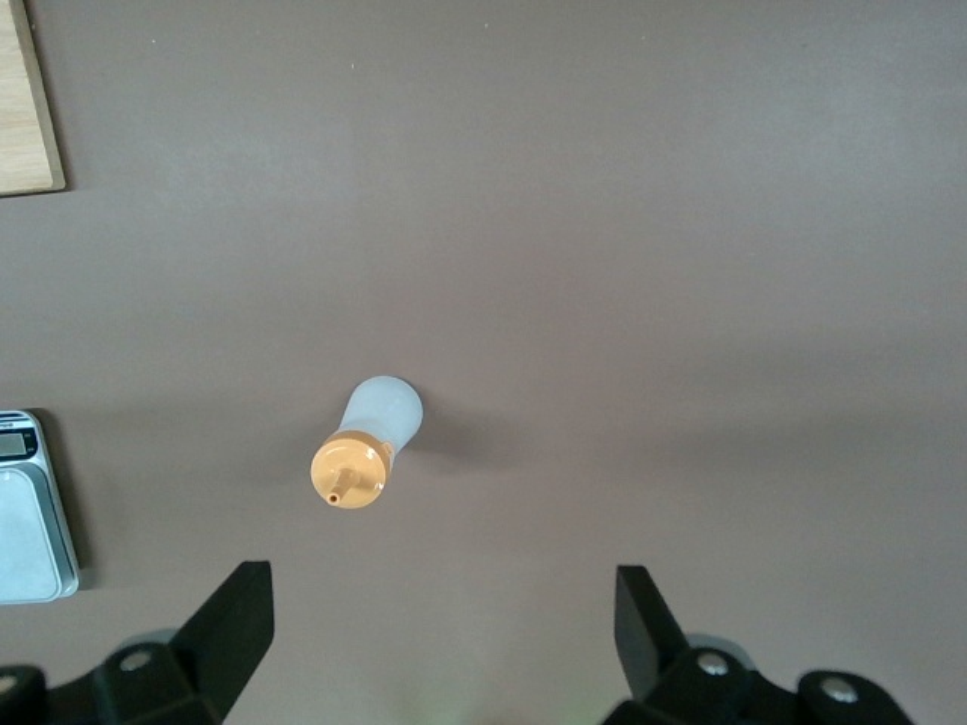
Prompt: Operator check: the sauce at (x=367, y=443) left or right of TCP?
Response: left

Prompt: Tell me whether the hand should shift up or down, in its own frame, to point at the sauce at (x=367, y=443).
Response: down

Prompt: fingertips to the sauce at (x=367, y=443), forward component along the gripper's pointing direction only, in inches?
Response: about 9.6in

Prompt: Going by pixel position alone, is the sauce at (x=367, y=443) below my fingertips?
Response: no

